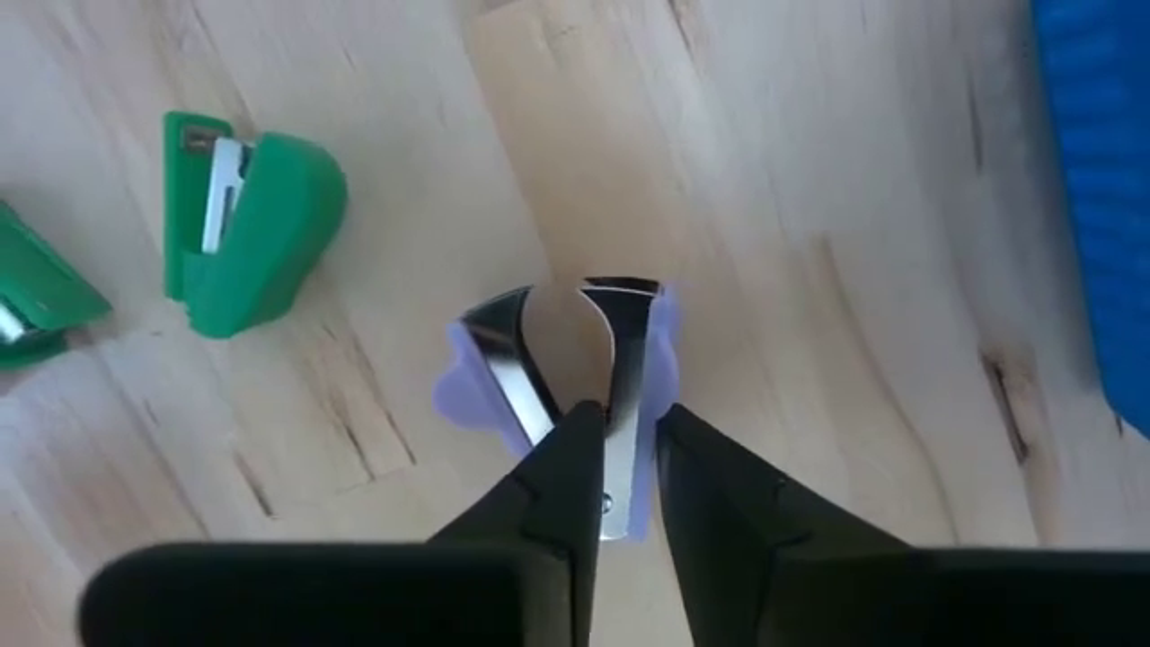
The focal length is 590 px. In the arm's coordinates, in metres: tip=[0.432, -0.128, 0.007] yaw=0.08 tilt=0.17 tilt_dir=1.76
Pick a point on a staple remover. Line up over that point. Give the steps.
Staple remover: pixel (626, 369)
Spot straight below the gripper: (632, 424)
Error right in the picture ~ -0.001 m
Error up in the picture ~ 0.010 m
Picture right, in the arm's axes = (cos(yaw), sin(yaw)) = (cos(0.08), sin(0.08)) = (0.997, 0.080)
Picture up, in the arm's axes = (-sin(yaw), cos(yaw)) = (-0.080, 0.997)
Move = error right * picture right + error up * picture up = -0.001 * (0.997, 0.080) + 0.010 * (-0.080, 0.997) = (-0.002, 0.010) m
Goal = tip + move = (0.432, -0.128) + (-0.002, 0.010) = (0.430, -0.118) m
Distance to move = sqrt((-0.002)**2 + 0.010**2) = 0.010 m
Already lined up (within 0.02 m)? 0.010 < 0.02, so yes
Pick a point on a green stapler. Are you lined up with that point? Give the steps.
Green stapler: pixel (250, 220)
Spot straight below the gripper: (632, 424)
Error right in the picture ~ -0.067 m
Error up in the picture ~ 0.037 m
Picture right, in the arm's axes = (cos(yaw), sin(yaw)) = (cos(0.08), sin(0.08)) = (0.997, 0.080)
Picture up, in the arm's axes = (-sin(yaw), cos(yaw)) = (-0.080, 0.997)
Move = error right * picture right + error up * picture up = -0.067 * (0.997, 0.080) + 0.037 * (-0.080, 0.997) = (-0.070, 0.032) m
Goal = tip + move = (0.432, -0.128) + (-0.070, 0.032) = (0.362, -0.096) m
Distance to move = sqrt((-0.070)**2 + 0.032**2) = 0.077 m
Lined up (within 0.02 m)? 0.077 >= 0.02, so no
